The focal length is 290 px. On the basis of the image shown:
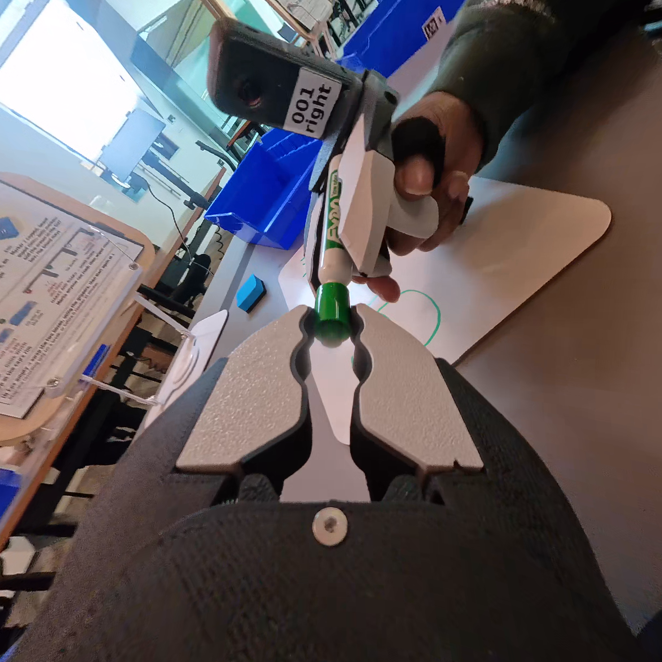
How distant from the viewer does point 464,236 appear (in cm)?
23.3

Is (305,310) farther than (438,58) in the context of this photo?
No

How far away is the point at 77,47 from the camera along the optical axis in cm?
52.3

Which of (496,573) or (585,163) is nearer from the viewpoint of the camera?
(496,573)

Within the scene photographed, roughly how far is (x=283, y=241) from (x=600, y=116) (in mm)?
376

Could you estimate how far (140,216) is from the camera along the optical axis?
175.39 inches

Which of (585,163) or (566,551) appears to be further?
(585,163)

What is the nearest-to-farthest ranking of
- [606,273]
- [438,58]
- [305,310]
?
[305,310] → [606,273] → [438,58]

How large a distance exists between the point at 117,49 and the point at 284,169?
611.6 centimetres

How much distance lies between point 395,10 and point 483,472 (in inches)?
29.68

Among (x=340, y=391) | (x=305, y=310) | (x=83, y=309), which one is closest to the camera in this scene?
(x=305, y=310)

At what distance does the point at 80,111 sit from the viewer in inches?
23.57

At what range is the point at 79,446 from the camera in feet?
4.460

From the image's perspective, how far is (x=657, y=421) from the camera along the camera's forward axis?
117 millimetres

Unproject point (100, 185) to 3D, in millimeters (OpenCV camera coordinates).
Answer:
(-3276, -2073, 4126)

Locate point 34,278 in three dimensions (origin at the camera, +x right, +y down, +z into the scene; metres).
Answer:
(-0.404, -0.072, 0.399)

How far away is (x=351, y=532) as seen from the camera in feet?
0.163

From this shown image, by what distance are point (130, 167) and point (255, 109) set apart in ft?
2.403

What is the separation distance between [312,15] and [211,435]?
1.256 m

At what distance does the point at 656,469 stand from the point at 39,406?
0.547 meters

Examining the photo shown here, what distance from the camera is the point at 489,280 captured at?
0.652 ft

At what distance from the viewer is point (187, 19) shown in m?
4.772

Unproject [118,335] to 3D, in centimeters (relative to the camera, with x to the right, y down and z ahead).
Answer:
(-111.0, 2.2, 152.8)
